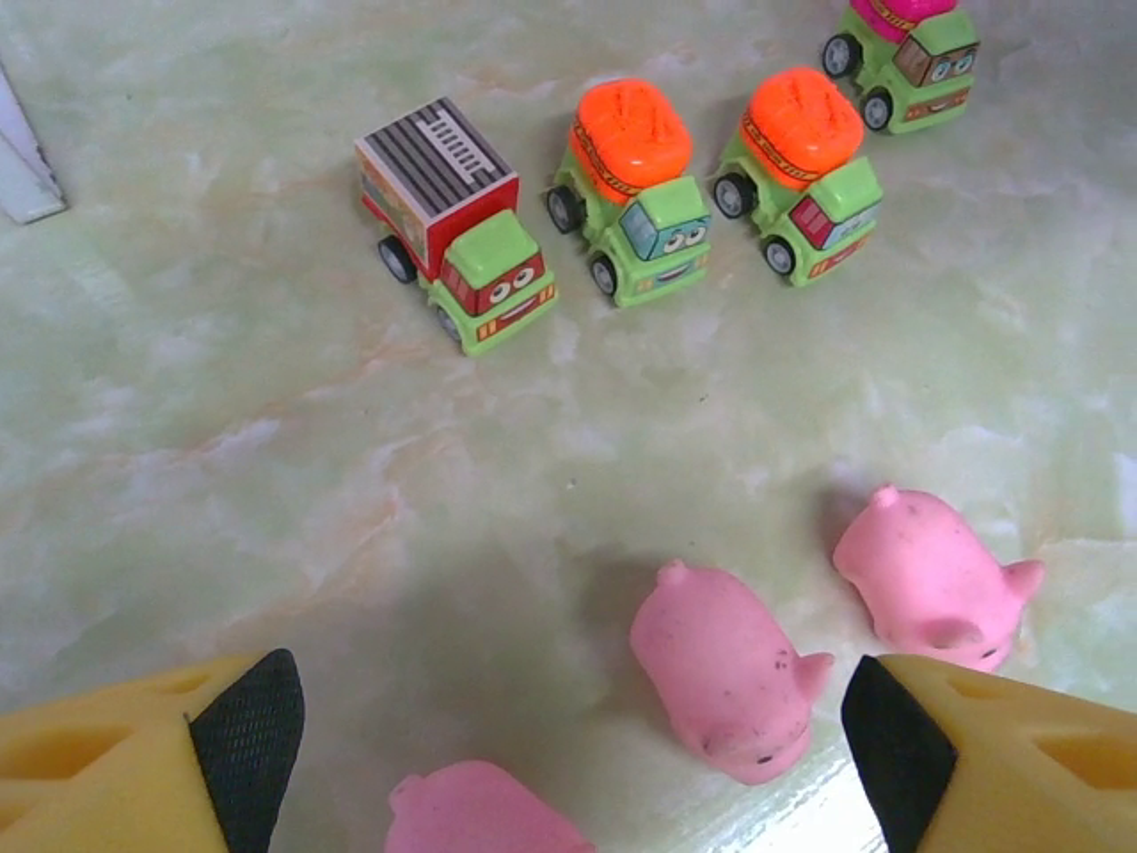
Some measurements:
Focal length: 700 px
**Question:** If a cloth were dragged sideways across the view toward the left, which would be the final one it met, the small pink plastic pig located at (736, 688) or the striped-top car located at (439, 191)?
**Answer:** the striped-top car

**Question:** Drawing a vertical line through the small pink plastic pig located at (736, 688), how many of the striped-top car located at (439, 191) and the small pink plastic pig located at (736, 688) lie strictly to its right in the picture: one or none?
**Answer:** none

